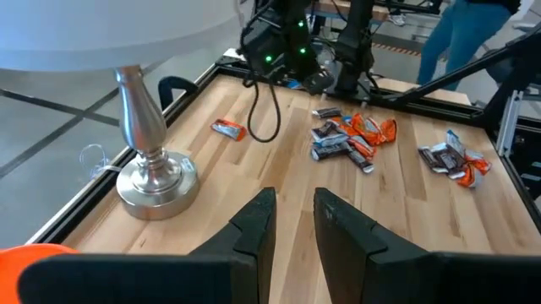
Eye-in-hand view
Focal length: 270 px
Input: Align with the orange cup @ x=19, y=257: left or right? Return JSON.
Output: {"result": "left"}
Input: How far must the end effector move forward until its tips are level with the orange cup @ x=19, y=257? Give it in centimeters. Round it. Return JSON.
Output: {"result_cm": 12}
